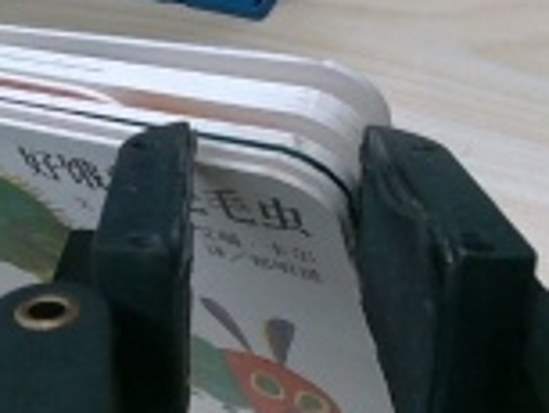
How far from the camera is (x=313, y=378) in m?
0.17

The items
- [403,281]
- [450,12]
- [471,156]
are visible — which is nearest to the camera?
[403,281]

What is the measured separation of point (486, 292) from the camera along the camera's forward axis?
72 mm

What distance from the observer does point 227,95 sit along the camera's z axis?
0.11m

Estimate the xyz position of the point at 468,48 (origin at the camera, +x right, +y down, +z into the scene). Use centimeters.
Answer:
(6.6, -5.4, 26.9)

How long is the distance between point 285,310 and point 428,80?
149 mm

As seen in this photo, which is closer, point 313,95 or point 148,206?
point 148,206

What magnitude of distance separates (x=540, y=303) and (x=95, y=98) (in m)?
0.07

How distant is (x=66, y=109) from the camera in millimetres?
115

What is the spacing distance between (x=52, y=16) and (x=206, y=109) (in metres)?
0.26

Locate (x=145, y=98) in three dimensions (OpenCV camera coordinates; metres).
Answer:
(-0.019, -0.016, 0.113)

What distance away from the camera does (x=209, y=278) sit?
0.14 meters

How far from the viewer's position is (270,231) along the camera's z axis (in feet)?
0.36

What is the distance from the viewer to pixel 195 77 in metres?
0.11

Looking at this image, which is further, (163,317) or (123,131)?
(123,131)

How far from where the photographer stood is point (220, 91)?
0.354ft

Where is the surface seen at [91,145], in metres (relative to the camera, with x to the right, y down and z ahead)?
(-0.026, -0.009, 0.109)

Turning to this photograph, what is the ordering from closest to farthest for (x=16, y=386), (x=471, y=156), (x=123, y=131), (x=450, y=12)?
(x=16, y=386), (x=123, y=131), (x=471, y=156), (x=450, y=12)

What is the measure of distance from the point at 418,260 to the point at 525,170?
17.1 centimetres

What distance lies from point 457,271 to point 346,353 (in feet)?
0.25

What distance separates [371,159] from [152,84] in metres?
0.04

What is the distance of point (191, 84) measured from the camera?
0.367ft

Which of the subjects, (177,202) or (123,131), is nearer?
(177,202)
